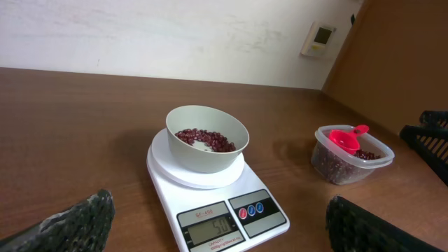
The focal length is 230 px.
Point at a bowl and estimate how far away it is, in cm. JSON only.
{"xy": [203, 157], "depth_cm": 27.9}
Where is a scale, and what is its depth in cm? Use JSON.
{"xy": [168, 183], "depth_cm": 29.2}
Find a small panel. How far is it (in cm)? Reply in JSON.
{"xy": [320, 37], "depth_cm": 86.6}
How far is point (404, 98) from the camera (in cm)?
79.7
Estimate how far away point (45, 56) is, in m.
0.492
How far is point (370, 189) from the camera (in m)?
0.462
